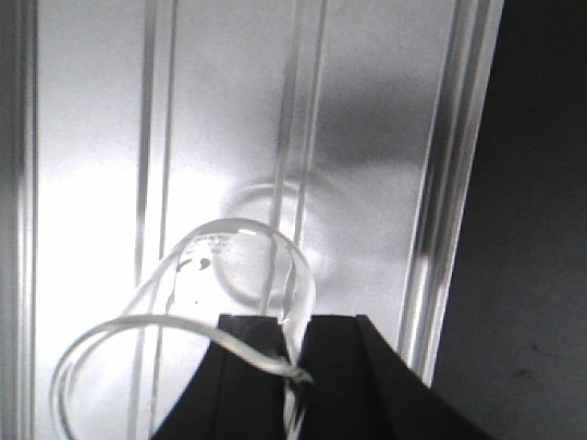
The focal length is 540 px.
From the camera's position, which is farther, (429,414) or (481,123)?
(481,123)

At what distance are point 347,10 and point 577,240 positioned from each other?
10.0 cm

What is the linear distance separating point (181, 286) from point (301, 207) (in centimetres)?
4.9

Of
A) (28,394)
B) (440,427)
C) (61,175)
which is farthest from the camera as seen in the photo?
(28,394)

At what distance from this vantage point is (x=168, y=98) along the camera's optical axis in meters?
0.172

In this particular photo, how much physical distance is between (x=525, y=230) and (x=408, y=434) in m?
0.116

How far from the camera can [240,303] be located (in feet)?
0.592

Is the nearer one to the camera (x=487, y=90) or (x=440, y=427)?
(x=440, y=427)

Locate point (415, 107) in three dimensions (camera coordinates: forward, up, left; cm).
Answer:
(16.5, 3.4, -3.7)

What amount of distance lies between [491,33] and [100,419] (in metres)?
0.187

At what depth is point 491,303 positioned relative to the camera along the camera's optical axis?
0.178 meters

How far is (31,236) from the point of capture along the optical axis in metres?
0.184

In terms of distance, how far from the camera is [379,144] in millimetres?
169

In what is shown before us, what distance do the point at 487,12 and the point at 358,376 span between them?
0.116m

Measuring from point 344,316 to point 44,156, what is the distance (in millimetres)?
120

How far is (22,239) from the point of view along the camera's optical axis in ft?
0.608

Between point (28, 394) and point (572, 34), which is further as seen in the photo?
point (28, 394)

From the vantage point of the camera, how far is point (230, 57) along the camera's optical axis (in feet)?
0.551

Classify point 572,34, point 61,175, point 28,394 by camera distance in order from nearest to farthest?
point 572,34, point 61,175, point 28,394

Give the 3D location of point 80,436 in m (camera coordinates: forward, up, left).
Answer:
(0.204, -0.081, 0.080)

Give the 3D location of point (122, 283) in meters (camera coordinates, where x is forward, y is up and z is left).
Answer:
(0.187, -0.022, 0.059)

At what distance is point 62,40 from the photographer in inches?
6.68

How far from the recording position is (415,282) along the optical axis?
177mm
